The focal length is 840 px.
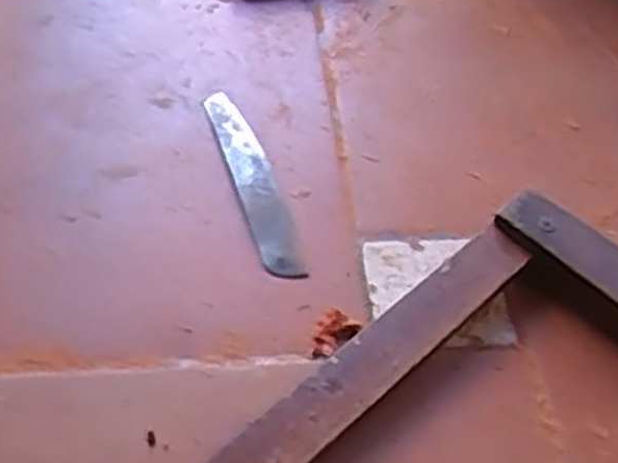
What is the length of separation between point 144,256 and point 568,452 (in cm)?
22.7

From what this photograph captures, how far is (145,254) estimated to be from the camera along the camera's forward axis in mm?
435

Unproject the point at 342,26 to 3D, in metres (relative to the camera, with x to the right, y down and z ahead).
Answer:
(0.023, -0.139, 0.563)

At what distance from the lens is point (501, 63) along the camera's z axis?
551 mm

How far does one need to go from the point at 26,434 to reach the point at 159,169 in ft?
0.540

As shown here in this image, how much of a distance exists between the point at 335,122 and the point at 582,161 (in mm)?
150

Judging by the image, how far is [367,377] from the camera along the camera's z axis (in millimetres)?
385

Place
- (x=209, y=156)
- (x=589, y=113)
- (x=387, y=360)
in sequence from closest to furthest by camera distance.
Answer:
(x=387, y=360) < (x=209, y=156) < (x=589, y=113)

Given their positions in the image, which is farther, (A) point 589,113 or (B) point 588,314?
(A) point 589,113

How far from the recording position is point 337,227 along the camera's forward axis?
455 mm

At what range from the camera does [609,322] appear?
413 mm

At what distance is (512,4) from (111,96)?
287 mm

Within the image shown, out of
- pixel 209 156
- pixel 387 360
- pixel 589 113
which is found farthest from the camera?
pixel 589 113

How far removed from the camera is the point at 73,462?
36.1 cm

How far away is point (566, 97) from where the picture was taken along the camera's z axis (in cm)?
54.0

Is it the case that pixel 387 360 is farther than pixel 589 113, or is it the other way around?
pixel 589 113

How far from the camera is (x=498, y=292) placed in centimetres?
42.4

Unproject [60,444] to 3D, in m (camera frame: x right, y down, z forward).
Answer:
(-0.107, 0.092, 0.366)

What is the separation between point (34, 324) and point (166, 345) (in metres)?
0.063

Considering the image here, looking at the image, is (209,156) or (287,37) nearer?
(209,156)

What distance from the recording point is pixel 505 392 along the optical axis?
0.399 metres

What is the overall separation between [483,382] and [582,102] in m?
0.226

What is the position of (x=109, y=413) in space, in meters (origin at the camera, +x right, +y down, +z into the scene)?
(-0.089, 0.081, 0.379)
